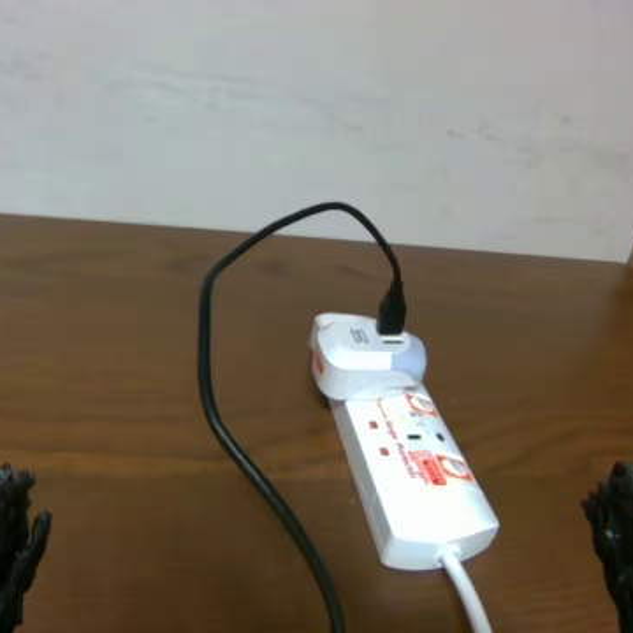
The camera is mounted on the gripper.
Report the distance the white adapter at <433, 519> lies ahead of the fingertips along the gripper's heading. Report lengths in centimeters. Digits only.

14.5

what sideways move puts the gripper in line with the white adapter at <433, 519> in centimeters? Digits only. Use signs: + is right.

6.5

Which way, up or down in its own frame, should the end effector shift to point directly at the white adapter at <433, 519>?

down

